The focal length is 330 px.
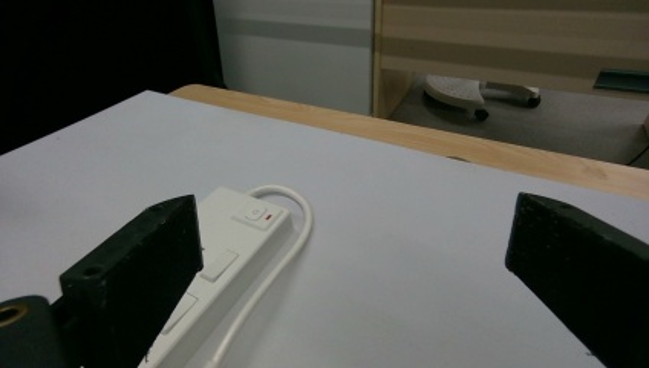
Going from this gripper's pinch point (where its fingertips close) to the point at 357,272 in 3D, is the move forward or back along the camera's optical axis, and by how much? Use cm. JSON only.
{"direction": "forward", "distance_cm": 15.8}

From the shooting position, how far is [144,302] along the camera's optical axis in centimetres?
6.9

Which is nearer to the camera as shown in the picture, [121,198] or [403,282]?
[403,282]

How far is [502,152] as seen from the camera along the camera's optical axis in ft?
1.401

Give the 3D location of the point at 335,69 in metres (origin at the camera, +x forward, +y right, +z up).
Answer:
(1.511, 0.055, 0.517)

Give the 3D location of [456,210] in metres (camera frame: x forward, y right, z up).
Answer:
(0.320, 0.128, -0.026)

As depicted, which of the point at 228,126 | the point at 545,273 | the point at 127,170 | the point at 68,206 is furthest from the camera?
the point at 228,126

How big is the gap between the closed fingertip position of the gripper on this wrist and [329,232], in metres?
0.198

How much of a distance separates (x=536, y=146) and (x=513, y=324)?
1496mm

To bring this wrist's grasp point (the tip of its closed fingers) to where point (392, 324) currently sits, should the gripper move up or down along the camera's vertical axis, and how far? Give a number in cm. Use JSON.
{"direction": "down", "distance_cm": 9.2}

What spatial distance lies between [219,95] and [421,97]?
153.5 cm

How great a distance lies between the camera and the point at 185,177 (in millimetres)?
387

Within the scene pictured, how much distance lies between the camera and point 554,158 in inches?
16.20

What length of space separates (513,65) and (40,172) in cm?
141.7

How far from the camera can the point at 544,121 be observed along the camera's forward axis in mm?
1624

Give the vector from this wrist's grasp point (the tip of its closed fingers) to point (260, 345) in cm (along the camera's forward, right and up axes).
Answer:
(11.4, -5.2, -10.4)

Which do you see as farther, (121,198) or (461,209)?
(121,198)

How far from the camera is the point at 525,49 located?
1.195 meters

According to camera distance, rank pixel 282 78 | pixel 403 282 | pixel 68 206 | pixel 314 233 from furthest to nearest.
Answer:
pixel 282 78 → pixel 68 206 → pixel 314 233 → pixel 403 282

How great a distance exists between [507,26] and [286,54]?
0.911 meters

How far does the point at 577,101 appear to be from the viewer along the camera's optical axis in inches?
69.68

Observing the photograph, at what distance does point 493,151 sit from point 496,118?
1.421 meters

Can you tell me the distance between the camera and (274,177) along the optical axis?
37.8 cm

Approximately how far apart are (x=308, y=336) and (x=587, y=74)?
4.624 ft

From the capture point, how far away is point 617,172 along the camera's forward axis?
15.14 inches

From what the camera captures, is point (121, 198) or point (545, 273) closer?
point (545, 273)

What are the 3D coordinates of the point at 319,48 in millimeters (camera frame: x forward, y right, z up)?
(1482, -21, 603)
